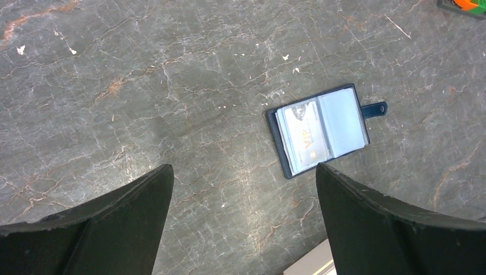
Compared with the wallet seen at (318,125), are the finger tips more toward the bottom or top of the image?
bottom
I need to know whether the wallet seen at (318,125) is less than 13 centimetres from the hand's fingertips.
no
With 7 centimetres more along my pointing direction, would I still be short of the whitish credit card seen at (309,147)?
yes
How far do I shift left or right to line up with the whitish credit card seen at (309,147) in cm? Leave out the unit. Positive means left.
-9.4
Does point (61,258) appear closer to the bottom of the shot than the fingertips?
yes
